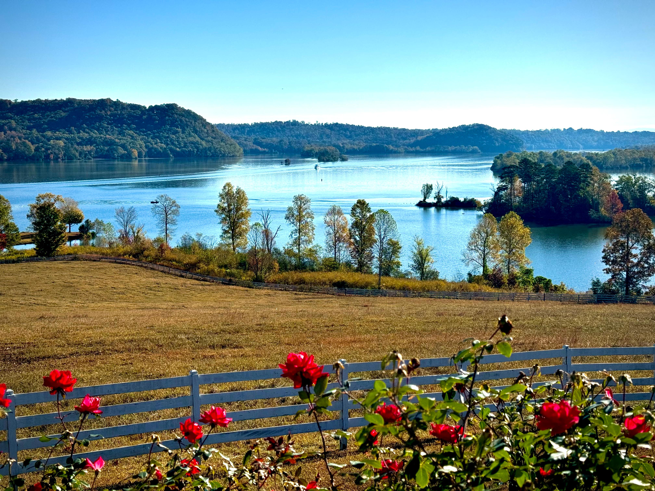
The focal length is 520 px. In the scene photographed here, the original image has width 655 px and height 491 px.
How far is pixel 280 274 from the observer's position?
47.1 meters

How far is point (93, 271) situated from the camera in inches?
1654

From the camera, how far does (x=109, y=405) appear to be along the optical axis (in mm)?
7383

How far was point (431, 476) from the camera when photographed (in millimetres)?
3098

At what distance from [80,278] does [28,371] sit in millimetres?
28774

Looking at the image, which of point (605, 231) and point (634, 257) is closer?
point (634, 257)

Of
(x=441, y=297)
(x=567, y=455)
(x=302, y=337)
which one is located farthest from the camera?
(x=441, y=297)

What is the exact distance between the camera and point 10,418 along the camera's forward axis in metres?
5.96

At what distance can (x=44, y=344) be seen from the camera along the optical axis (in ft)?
48.4

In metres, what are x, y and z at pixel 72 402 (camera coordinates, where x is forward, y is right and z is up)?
(9.74, -4.74, -2.92)

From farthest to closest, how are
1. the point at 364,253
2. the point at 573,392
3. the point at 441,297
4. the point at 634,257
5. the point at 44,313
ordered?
the point at 364,253, the point at 634,257, the point at 441,297, the point at 44,313, the point at 573,392

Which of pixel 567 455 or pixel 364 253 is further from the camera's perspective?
pixel 364 253

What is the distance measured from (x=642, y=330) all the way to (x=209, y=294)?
25446 millimetres

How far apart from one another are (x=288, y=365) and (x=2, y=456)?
21.5 ft

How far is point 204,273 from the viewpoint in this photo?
4644 centimetres

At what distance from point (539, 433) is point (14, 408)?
5811 mm

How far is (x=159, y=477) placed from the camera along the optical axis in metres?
3.59

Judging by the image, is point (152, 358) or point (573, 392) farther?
point (152, 358)

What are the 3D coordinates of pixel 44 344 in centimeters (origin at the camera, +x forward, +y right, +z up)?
(1480, -799, -279)

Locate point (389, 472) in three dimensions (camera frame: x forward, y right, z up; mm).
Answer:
(3062, 364, -1327)

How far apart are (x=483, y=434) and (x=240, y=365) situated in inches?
393

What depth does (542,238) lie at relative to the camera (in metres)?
77.8

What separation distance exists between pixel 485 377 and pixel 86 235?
78373 millimetres
